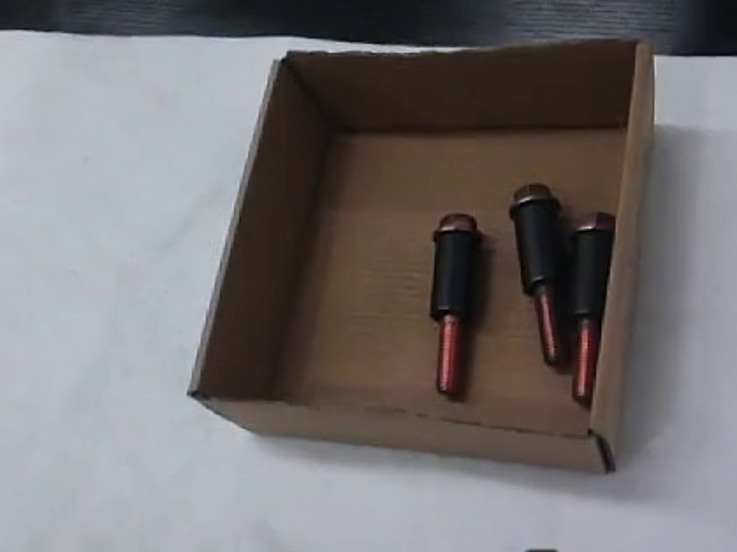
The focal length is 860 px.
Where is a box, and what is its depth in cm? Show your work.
Location: (261, 236)
Edge pixels: (400, 446), (444, 51)
Apparent span = √((444 - 400)² + (446 - 51)²) = 397 px
Physical span ≈ 15.5 cm
Depth = focal length · physical span / apparent span = 860 · 15.5 / 397 = 33.6 cm
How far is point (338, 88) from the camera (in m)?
0.369
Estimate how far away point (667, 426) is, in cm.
31.1
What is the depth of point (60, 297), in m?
0.411
